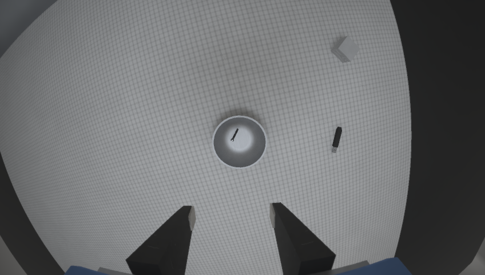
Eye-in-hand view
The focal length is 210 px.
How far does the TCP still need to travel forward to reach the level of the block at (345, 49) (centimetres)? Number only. 20.9
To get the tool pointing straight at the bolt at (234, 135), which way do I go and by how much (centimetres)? 0.2 to the right and 0.3 up
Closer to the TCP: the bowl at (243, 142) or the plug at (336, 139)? bowl
